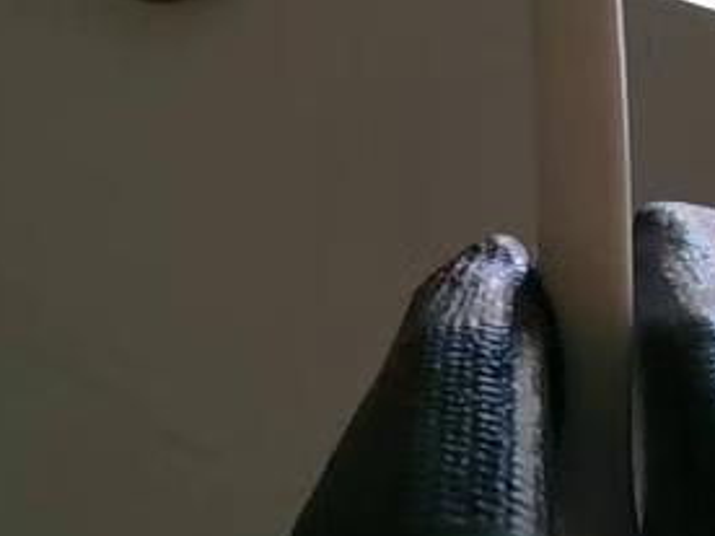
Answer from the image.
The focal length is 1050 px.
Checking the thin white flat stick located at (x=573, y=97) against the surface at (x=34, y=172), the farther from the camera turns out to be the surface at (x=34, y=172).
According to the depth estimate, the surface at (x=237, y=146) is 15 in from the camera.
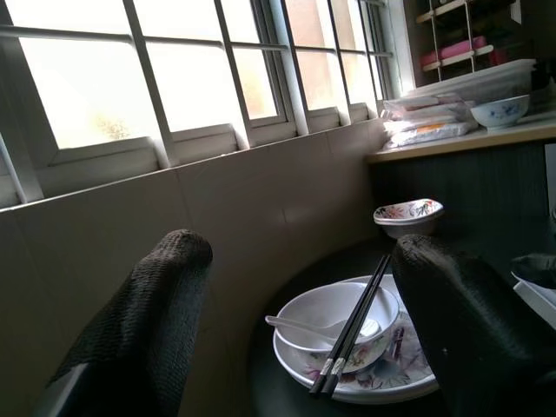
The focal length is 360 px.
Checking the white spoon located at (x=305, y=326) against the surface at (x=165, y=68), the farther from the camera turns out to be the surface at (x=165, y=68).
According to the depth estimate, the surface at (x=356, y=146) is 33 in from the camera.
